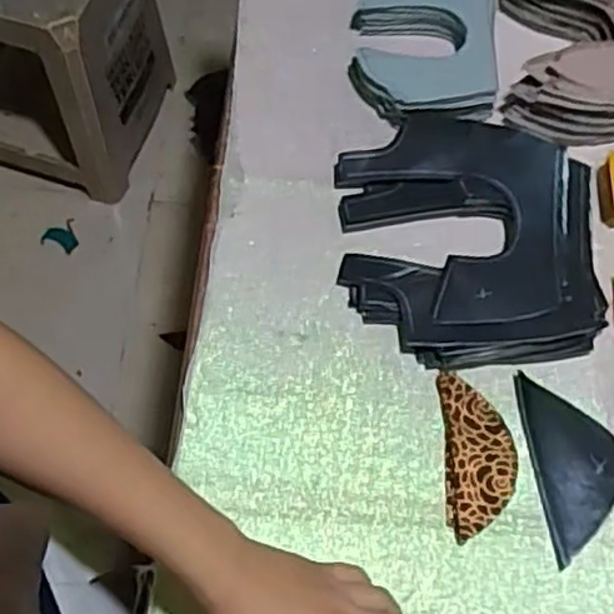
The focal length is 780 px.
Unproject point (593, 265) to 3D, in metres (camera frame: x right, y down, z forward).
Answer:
(0.213, -0.031, 0.601)

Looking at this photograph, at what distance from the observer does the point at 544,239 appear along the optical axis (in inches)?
24.11

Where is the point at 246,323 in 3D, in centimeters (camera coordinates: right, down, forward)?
(-4.6, 1.3, 59.6)

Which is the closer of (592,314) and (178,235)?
(592,314)

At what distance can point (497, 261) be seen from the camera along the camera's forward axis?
1.987 feet

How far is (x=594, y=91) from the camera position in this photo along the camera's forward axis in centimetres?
64.5

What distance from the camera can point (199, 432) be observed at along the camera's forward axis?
0.560 metres

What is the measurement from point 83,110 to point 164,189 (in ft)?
0.902

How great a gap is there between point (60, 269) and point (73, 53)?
0.389 meters

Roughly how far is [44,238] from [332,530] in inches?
40.00

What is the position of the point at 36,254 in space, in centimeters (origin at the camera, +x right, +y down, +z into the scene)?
(-48.4, -9.4, 137.7)

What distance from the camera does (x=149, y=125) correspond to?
1.494 m

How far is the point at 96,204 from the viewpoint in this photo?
1.429 metres

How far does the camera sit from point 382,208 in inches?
25.03

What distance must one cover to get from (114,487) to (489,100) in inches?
17.62

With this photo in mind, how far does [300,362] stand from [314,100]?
0.793 feet

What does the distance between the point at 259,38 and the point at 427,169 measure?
0.654 ft

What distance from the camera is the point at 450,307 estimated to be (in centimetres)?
58.9

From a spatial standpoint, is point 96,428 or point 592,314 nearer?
point 96,428

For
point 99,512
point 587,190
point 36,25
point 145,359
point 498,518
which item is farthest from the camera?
point 145,359

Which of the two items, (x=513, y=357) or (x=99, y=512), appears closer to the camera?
(x=99, y=512)

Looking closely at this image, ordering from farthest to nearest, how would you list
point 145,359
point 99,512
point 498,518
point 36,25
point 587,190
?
point 145,359
point 36,25
point 587,190
point 498,518
point 99,512

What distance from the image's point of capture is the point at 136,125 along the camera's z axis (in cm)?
140.2
